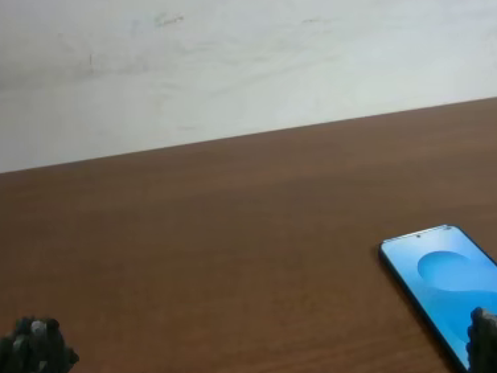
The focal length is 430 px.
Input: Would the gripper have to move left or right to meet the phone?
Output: Right
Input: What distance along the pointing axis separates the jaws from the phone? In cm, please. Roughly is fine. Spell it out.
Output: Nineteen centimetres
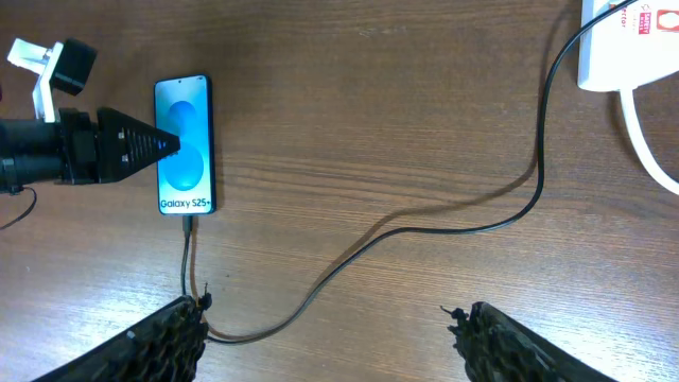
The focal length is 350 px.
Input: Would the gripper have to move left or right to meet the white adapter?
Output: Right
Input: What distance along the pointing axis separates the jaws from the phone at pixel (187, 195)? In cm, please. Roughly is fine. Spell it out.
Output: Twenty-nine centimetres
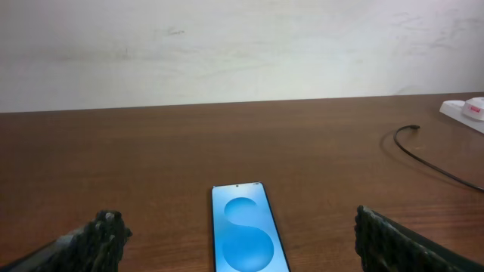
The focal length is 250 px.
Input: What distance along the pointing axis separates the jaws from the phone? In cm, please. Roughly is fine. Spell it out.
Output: Twelve centimetres
